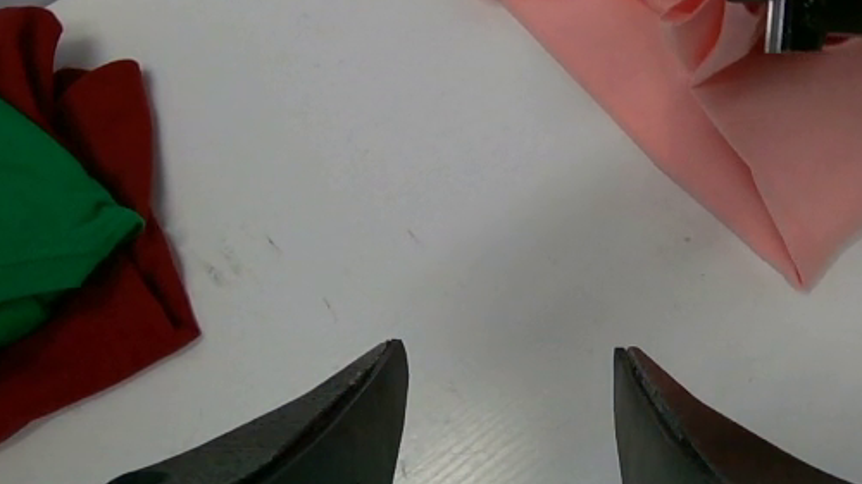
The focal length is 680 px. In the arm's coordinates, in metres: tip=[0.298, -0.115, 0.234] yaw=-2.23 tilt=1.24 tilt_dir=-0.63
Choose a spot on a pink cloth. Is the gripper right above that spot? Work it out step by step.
Pink cloth: pixel (795, 145)
Going straight down, the gripper lands at: (552, 460)
Offset right in the picture ≈ 0.137 m
Offset up in the picture ≈ 0.167 m
Picture right, in the arm's axes = (cos(yaw), sin(yaw)) = (cos(-2.23), sin(-2.23)) = (-0.612, -0.790)
Picture up, in the arm's axes = (-sin(yaw), cos(yaw)) = (0.790, -0.612)
Move = offset right × picture right + offset up × picture up = 0.137 × (-0.612, -0.790) + 0.167 × (0.790, -0.612) = (0.048, -0.210) m
Goal = tip + move = (0.298, -0.115) + (0.048, -0.210) = (0.346, -0.325) m
Length of the move = √(0.048² + (-0.210)²) = 0.215 m
Lined up (within 0.02 m)? 0.215 ≥ 0.02, so no
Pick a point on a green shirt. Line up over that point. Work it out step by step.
Green shirt: pixel (56, 223)
Going straight down, the gripper lands at: (552, 460)
Offset right in the picture ≈ -0.265 m
Offset up in the picture ≈ 0.115 m
Picture right, in the arm's axes = (cos(yaw), sin(yaw)) = (cos(-2.23), sin(-2.23)) = (-0.612, -0.790)
Picture up, in the arm's axes = (-sin(yaw), cos(yaw)) = (0.790, -0.612)
Move = offset right × picture right + offset up × picture up = -0.265 × (-0.612, -0.790) + 0.115 × (0.790, -0.612) = (0.253, 0.139) m
Goal = tip + move = (0.298, -0.115) + (0.253, 0.139) = (0.551, 0.024) m
Length of the move = √(0.253² + 0.139²) = 0.289 m
Lined up before the move (within 0.02 m)? 0.289 ≥ 0.02, so no
